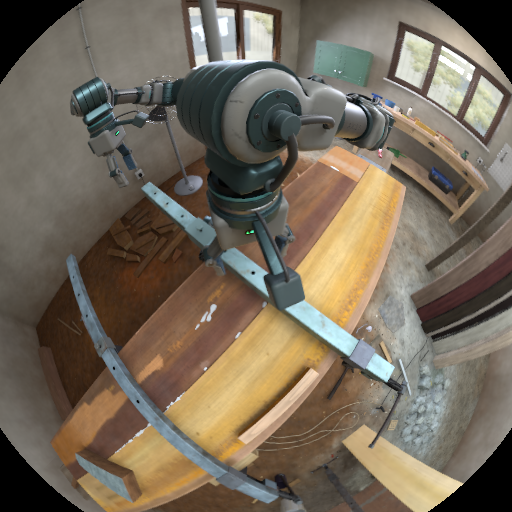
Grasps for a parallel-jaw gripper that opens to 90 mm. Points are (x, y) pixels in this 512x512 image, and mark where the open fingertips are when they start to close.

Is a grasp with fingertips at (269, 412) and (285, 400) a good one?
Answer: No

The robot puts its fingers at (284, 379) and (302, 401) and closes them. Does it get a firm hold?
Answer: No

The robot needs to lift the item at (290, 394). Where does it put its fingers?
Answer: [[266, 399], [284, 417]]

